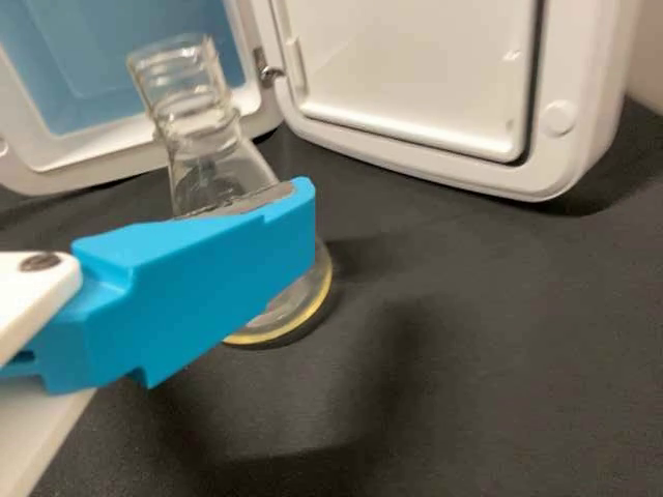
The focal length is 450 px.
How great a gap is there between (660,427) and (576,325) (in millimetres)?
50

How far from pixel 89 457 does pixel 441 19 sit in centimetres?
27.3

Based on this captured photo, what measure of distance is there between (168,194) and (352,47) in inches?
7.44

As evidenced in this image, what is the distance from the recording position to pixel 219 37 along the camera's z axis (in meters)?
0.482

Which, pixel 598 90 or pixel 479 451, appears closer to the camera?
pixel 479 451

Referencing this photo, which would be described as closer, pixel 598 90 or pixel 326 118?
pixel 598 90

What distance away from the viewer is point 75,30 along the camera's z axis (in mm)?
512

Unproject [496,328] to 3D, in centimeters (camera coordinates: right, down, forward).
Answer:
(7.8, 3.6, 20.7)

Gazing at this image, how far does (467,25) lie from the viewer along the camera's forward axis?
23.4 cm

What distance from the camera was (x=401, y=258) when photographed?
25.7 cm

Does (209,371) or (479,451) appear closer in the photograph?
(479,451)

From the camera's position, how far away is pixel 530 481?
0.512 ft

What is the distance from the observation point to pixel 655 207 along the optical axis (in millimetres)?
245

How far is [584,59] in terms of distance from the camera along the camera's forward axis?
0.200 meters

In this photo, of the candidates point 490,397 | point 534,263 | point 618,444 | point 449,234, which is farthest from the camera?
point 449,234

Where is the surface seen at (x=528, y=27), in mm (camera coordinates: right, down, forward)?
(93, -103, 211)

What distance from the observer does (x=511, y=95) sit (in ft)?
0.765

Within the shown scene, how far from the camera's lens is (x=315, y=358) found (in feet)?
0.704

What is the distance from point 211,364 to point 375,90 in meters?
0.206

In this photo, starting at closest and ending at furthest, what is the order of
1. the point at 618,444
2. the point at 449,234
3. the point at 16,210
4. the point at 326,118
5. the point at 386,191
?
the point at 618,444, the point at 449,234, the point at 386,191, the point at 326,118, the point at 16,210

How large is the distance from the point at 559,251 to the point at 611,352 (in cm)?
6.5

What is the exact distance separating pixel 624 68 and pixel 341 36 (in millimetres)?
170

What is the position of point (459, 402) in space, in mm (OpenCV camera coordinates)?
(53, 62, 184)
